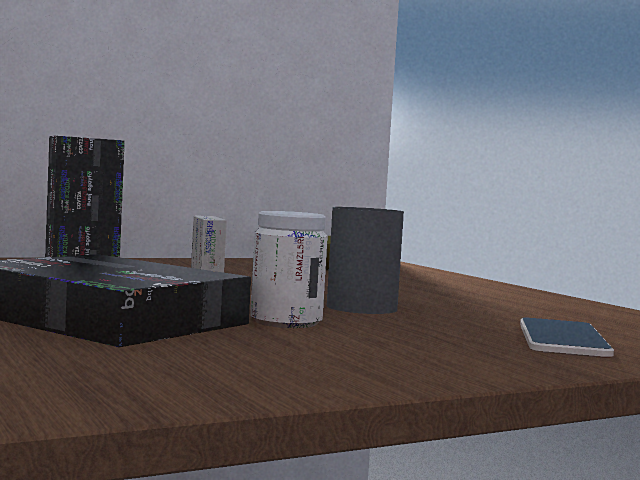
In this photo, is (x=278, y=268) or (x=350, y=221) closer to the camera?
(x=278, y=268)

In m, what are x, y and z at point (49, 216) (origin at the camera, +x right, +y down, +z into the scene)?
(-0.336, -0.029, 1.092)

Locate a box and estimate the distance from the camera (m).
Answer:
[120, 298], 0.691 m

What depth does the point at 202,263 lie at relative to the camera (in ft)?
3.53

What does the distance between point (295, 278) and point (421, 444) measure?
2498mm

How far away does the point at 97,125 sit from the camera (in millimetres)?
1322

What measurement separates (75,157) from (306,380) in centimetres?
57.9

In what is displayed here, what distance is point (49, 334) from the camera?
2.391ft

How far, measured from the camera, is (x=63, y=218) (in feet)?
3.54

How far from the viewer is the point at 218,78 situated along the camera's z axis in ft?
4.63

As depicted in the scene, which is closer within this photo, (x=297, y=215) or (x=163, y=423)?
(x=163, y=423)

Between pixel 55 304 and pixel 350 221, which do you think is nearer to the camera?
pixel 55 304

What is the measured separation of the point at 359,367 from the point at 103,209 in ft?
1.79

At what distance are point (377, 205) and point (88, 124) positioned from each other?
53.6 cm

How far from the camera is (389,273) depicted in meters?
0.94

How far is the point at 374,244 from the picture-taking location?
92.9cm

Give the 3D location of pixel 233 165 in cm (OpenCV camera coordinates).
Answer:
(-14.1, -12.2, 143.8)

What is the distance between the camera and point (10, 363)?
2.036 feet
